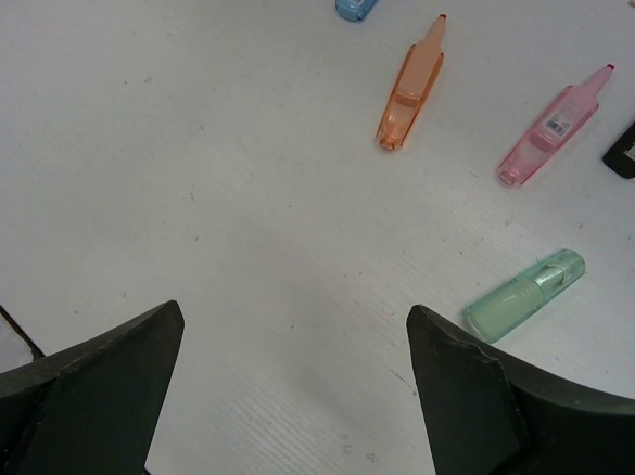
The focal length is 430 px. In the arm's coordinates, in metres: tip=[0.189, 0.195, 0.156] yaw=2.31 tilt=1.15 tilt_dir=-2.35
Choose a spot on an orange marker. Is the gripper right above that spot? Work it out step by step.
Orange marker: at (423, 60)
Where the gripper would land: (326, 344)
Error right in the picture ≈ 0.075 m
Error up in the picture ≈ 0.202 m
Picture right, in the arm's axes = (cos(yaw), sin(yaw)) = (cos(2.31), sin(2.31)) = (-0.674, 0.739)
Picture up, in the arm's axes = (-sin(yaw), cos(yaw)) = (-0.739, -0.674)
Move = error right × picture right + error up × picture up = 0.075 × (-0.674, 0.739) + 0.202 × (-0.739, -0.674) = (-0.200, -0.081) m
Target = tip + move = (0.189, 0.195) + (-0.200, -0.081) = (-0.011, 0.114) m
Length of the move = √((-0.200)² + (-0.081)²) = 0.216 m
Lined up (within 0.02 m)? 0.216 ≥ 0.02, so no
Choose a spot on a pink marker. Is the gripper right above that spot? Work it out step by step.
Pink marker: at (575, 103)
Where the gripper would land: (326, 344)
Error right in the picture ≈ 0.175 m
Error up in the picture ≈ 0.160 m
Picture right, in the arm's axes = (cos(yaw), sin(yaw)) = (cos(2.31), sin(2.31)) = (-0.674, 0.739)
Picture up, in the arm's axes = (-sin(yaw), cos(yaw)) = (-0.739, -0.674)
Move = error right × picture right + error up × picture up = 0.175 × (-0.674, 0.739) + 0.160 × (-0.739, -0.674) = (-0.236, 0.021) m
Target = tip + move = (0.189, 0.195) + (-0.236, 0.021) = (-0.047, 0.216) m
Length of the move = √((-0.236)² + 0.021²) = 0.237 m
Lined up (within 0.02 m)? 0.237 ≥ 0.02, so no
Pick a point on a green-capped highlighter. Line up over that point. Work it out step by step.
Green-capped highlighter: at (512, 303)
Where the gripper would land: (326, 344)
Error right in the picture ≈ 0.119 m
Error up in the picture ≈ 0.024 m
Picture right, in the arm's axes = (cos(yaw), sin(yaw)) = (cos(2.31), sin(2.31)) = (-0.674, 0.739)
Picture up, in the arm's axes = (-sin(yaw), cos(yaw)) = (-0.739, -0.674)
Move = error right × picture right + error up × picture up = 0.119 × (-0.674, 0.739) + 0.024 × (-0.739, -0.674) = (-0.098, 0.072) m
Target = tip + move = (0.189, 0.195) + (-0.098, 0.072) = (0.091, 0.267) m
Length of the move = √((-0.098)² + 0.072²) = 0.122 m
Lined up to begin with (within 0.02 m)? 0.122 ≥ 0.02, so no
